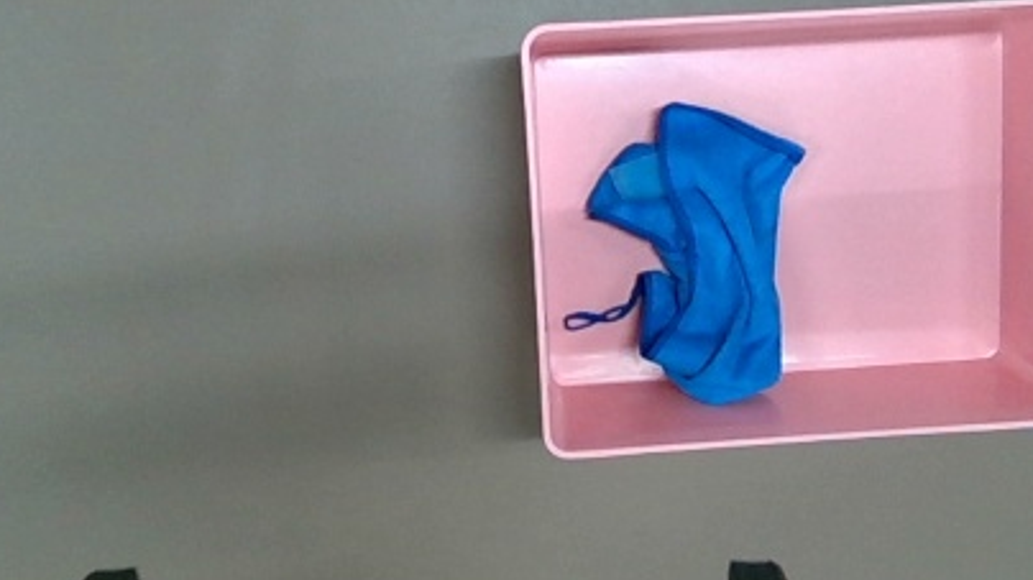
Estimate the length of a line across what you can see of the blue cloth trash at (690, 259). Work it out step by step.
Real size ~ 16.5 cm
Endpoints: (668, 374), (718, 113)
Size in pixels = sqrt((718 - 668)**2 + (374 - 113)**2) = 266 px
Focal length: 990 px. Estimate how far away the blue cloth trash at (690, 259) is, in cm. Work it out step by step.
Depth = focal length * real size / size in pixels = 990 * 16.5 / 266 = 61.4 cm
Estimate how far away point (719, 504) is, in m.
0.67
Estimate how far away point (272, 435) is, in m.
0.66
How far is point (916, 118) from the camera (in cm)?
63.2
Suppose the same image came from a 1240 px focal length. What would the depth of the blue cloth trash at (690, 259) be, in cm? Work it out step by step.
Depth = focal length * real size / size in pixels = 1240 * 16.5 / 266 = 76.9 cm
